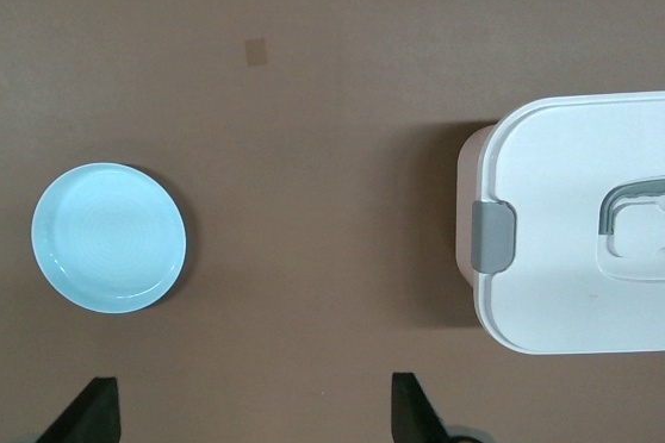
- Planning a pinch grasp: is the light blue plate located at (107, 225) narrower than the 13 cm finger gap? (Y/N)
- N
